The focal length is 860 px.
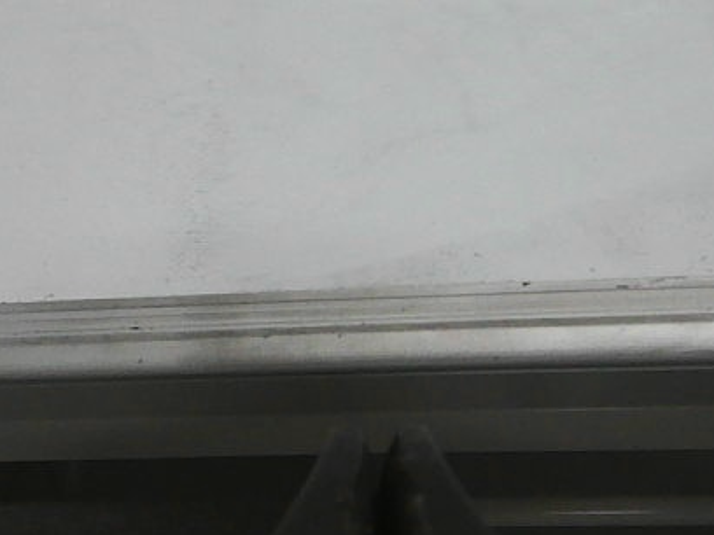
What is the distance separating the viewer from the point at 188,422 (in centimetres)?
20.6

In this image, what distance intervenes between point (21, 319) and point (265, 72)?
0.280 feet

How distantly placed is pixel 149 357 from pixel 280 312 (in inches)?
1.26

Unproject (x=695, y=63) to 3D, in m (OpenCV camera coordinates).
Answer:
(0.078, -0.047, 0.198)

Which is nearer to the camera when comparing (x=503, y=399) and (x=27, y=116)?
(x=503, y=399)

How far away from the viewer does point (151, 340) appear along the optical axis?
0.20m

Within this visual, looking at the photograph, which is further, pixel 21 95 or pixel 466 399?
pixel 21 95

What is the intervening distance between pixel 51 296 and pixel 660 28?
0.16 m

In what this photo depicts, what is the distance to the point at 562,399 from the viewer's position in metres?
0.19

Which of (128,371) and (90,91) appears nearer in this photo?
(128,371)

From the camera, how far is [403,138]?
8.16 inches

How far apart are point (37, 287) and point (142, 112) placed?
0.167ft

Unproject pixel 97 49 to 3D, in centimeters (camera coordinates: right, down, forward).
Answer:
(-6.6, -5.6, 22.2)

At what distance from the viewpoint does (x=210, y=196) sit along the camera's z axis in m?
0.21

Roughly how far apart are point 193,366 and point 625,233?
103 millimetres

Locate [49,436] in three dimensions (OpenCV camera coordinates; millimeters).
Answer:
(-74, 40, 211)

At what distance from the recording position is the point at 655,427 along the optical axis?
7.71 inches

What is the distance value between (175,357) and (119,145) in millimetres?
58

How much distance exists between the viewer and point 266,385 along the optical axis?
19.8cm

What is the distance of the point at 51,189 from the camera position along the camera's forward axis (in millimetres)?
220

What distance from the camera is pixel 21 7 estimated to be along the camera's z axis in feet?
0.74
